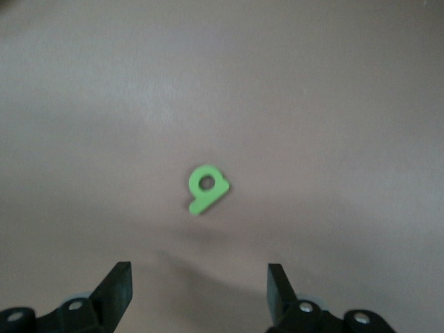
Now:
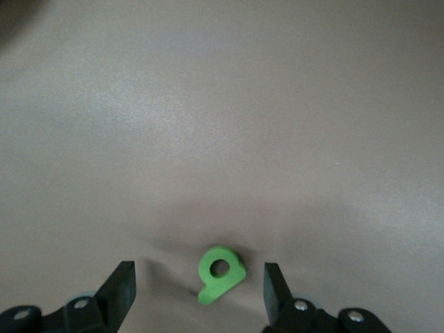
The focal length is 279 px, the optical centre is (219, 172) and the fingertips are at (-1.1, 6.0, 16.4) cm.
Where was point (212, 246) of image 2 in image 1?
[200, 165]
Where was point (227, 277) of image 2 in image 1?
[213, 191]
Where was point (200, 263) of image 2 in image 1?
[190, 178]
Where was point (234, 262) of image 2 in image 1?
[219, 178]
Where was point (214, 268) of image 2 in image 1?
[202, 184]
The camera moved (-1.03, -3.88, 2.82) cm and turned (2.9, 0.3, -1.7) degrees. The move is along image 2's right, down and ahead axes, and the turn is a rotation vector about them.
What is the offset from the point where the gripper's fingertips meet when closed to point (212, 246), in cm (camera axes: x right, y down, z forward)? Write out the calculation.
Match in image 1: (200, 165)
Lens distortion: small
Corrected for the turn = (200, 165) rotated by (-2.9, -0.3, 1.7) degrees = (199, 179)
Parallax in y = 179 − 246 = -67 px
Pixels from centre = 179 − 172 = 7 px
Depth = (focal length × move down − pixels from centre × move ahead) / parallax = (279 × (-3.88) − 7 × 2.82) / (-67) = (-1082.52 − 19.74) / (-67) = -1102.26 / (-67) = 16.5 cm
Right of the camera = (x − centre x) × depth / focal length = (212 − 219) × 16.5 / 279 = -0.4 cm
Down from the camera = (y − centre y) × depth / focal length = (246 − 172) × 16.5 / 279 = 4.4 cm
Offset = (right, down, depth) − fingertips = (-0.4, 4.4, 16.5) − (-1.1, 6.0, 16.4) = (0.7, -1.6, 0.1) cm
Would closing now pinch that exact spot? maybe
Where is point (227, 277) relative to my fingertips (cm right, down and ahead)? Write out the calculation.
Match in image 1: (213, 191)
Lens distortion: small
Corrected for the turn = (213, 191) rotated by (-2.9, -0.3, 1.7) degrees = (211, 205)
Parallax in y = 205 − 277 = -72 px
Pixels from centre = 205 − 172 = 33 px
Depth = (focal length × move down − pixels from centre × move ahead) / parallax = (279 × (-3.88) − 33 × 2.82) / (-72) = (-1082.52 − 93.06) / (-72) = -1175.58 / (-72) = 16.3 cm
Right of the camera = (x − centre x) × depth / focal length = (227 − 219) × 16.3 / 279 = 0.5 cm
Down from the camera = (y − centre y) × depth / focal length = (277 − 172) × 16.3 / 279 = 6.1 cm
Offset = (right, down, depth) − fingertips = (0.5, 6.1, 16.3) − (-1.1, 6.0, 16.4) = (1.6, 0.1, -0.1) cm
Would closing now pinch that exact spot? yes
